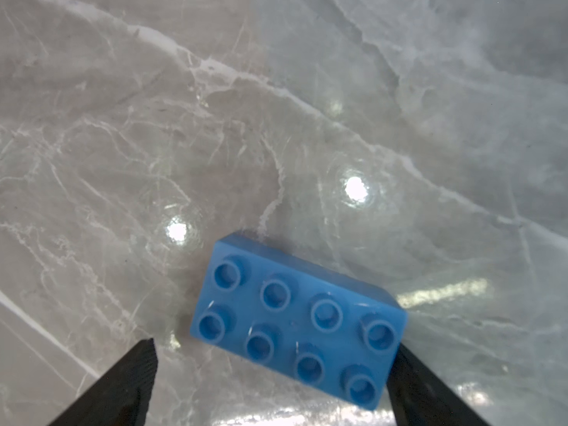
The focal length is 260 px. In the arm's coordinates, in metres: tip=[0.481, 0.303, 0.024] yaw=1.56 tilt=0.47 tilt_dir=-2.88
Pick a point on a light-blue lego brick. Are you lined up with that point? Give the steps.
Light-blue lego brick: pixel (299, 324)
Spot straight below the gripper: (270, 354)
Gap right in the picture ≈ 0.011 m
Gap up in the picture ≈ 0.015 m
Picture right, in the arm's axes = (cos(yaw), sin(yaw)) = (cos(1.56), sin(1.56)) = (0.011, 1.000)
Picture up, in the arm's axes = (-sin(yaw), cos(yaw)) = (-1.000, 0.011)
Move = gap right * picture right + gap up * picture up = 0.011 * (0.011, 1.000) + 0.015 * (-1.000, 0.011) = (-0.015, 0.011) m
New position = tip + move = (0.481, 0.303) + (-0.015, 0.011) = (0.466, 0.314) m
Length of the move = sqrt((-0.015)^2 + 0.011^2) = 0.019 m
Lined up (within 0.02 m)? 0.019 < 0.02, so yes
